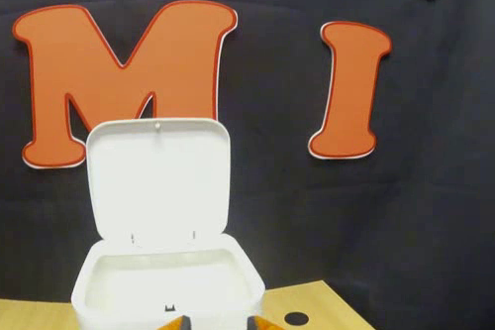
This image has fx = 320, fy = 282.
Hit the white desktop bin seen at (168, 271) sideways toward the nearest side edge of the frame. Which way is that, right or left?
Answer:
Left.
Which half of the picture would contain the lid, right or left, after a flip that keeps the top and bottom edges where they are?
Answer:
Right.
